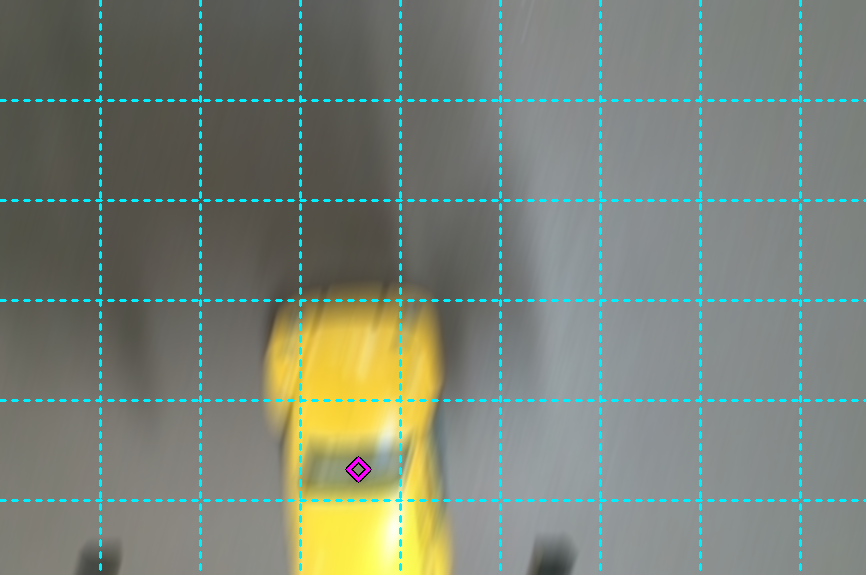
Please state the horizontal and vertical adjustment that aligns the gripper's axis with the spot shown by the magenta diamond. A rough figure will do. right 1 centimetre; up 2 centimetres
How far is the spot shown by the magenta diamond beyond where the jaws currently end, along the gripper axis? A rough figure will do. 1 centimetre
